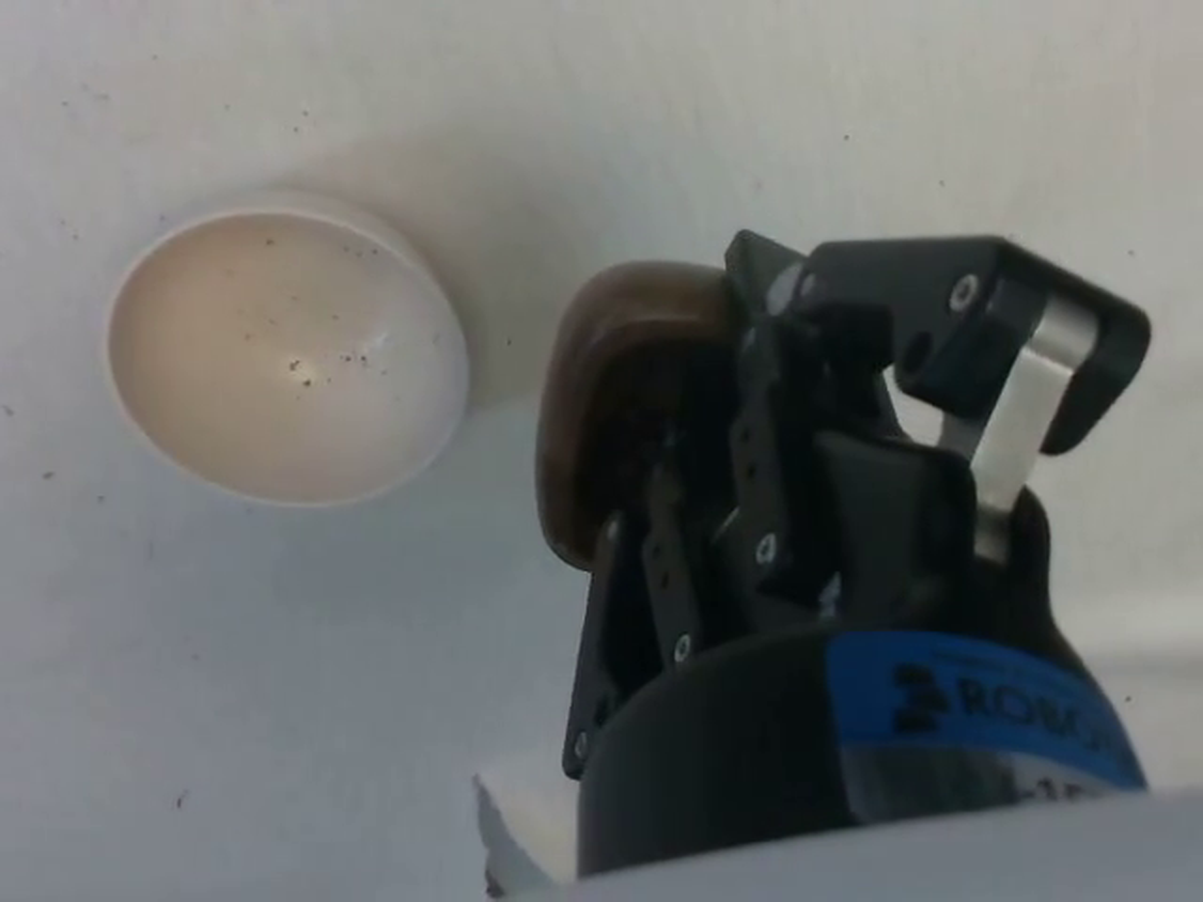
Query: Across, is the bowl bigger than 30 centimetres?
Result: nope
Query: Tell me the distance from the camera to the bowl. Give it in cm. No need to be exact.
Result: 44 centimetres
